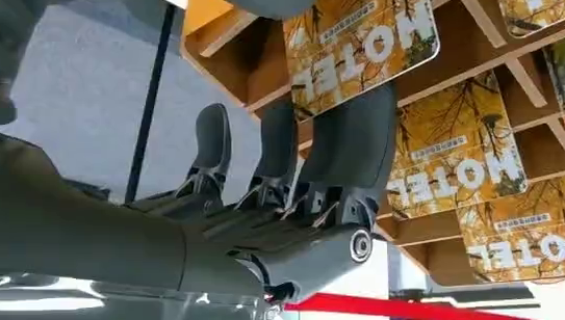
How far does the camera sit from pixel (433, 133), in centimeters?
About 15.8 centimeters.
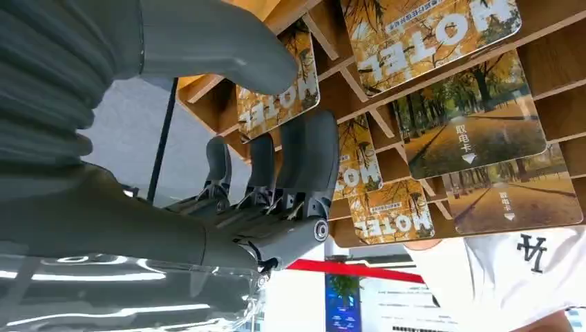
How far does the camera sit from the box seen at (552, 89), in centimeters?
About 11.2 centimeters.
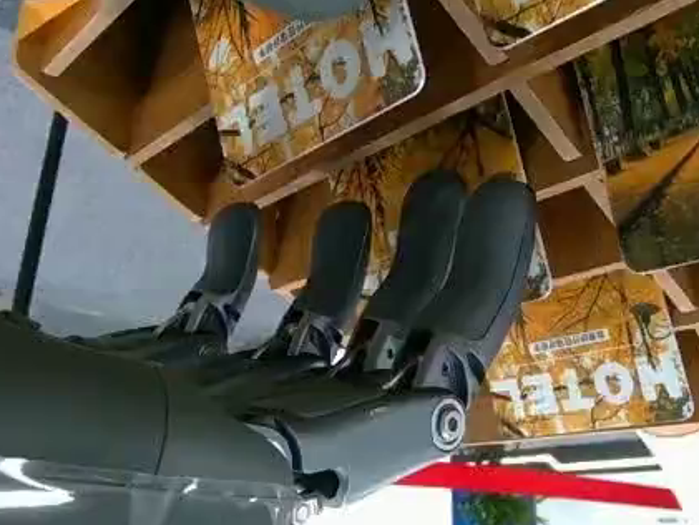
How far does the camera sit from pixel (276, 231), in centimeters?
About 20.5 centimeters.
